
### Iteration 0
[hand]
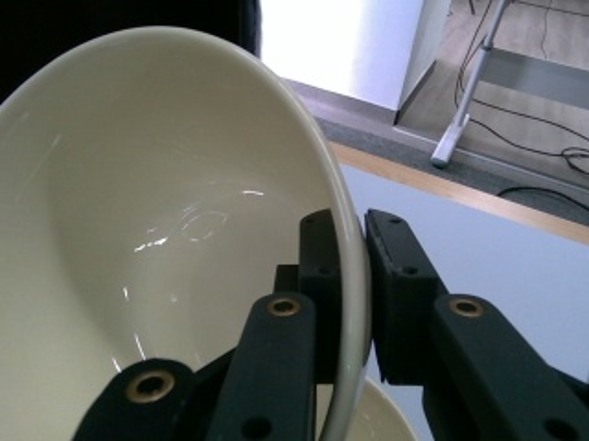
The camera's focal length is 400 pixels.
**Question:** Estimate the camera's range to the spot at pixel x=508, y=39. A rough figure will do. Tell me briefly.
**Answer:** Close to 3.0 metres.

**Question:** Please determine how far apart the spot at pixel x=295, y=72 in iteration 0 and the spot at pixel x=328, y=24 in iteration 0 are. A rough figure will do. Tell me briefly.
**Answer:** Roughly 0.3 metres.

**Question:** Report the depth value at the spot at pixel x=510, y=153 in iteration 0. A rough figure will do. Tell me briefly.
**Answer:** That's 1.8 metres.


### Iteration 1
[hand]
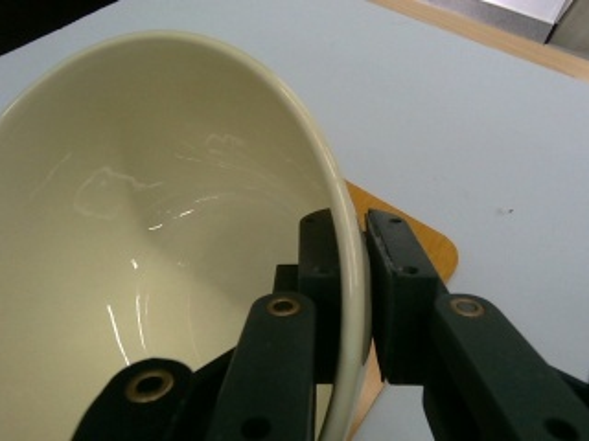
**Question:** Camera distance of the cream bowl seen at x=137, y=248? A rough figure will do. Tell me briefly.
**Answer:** I'd estimate 0.2 metres.

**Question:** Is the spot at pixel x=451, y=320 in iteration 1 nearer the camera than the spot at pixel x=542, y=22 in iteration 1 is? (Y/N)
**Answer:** Y

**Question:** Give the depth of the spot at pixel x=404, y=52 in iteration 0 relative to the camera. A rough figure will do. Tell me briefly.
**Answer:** About 1.7 metres from the camera.

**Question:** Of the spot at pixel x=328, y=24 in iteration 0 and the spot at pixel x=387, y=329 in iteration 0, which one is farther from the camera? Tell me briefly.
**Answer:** It's the spot at pixel x=328, y=24 in iteration 0.

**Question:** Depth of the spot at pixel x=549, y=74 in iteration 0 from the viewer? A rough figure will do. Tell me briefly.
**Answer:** Maybe 1.6 metres.

